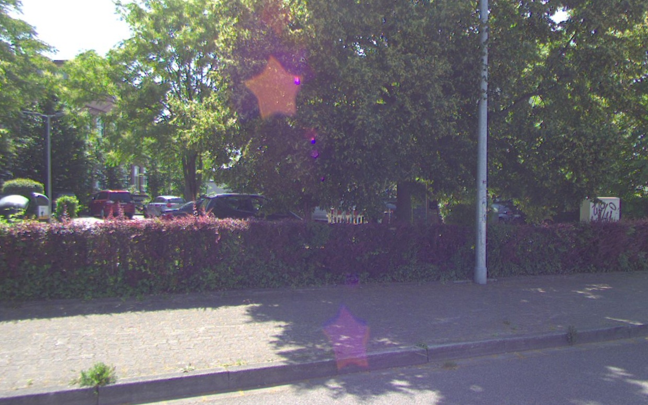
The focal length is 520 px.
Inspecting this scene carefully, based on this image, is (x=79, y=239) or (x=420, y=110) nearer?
(x=79, y=239)

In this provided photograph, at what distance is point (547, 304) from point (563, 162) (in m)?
4.62

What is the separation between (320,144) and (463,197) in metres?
7.51

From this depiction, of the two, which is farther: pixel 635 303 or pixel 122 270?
pixel 635 303

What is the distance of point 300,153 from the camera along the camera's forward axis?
327 inches

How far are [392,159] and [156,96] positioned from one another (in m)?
14.3

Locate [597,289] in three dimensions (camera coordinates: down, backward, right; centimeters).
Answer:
(141, -861, 459)

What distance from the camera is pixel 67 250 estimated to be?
6.63 metres

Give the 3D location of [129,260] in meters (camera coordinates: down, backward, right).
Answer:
(0.75, -7.02, -2.63)

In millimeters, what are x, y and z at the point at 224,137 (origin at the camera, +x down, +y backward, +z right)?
(-1273, -10456, -1999)

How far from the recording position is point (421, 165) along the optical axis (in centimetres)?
976

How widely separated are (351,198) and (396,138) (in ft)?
5.80

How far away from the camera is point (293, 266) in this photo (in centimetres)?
799

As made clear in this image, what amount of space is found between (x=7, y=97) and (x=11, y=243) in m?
36.1

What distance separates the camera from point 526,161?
1045 cm

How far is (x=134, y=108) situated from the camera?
25.0 m

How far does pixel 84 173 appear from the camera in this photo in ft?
122

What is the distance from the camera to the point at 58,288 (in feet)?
21.7

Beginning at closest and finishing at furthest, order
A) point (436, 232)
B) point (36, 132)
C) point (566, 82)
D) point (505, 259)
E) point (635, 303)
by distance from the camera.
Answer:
point (635, 303), point (436, 232), point (505, 259), point (566, 82), point (36, 132)

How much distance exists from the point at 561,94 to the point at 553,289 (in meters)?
6.82

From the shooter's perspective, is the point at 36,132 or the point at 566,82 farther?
the point at 36,132

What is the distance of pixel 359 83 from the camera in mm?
7982

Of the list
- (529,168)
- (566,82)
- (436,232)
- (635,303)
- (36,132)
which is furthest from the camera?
(36,132)
